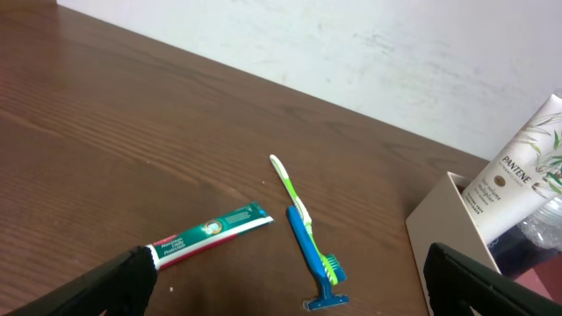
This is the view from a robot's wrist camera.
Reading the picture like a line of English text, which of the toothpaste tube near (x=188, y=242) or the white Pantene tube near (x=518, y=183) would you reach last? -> the white Pantene tube
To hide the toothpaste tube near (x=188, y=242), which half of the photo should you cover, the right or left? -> left
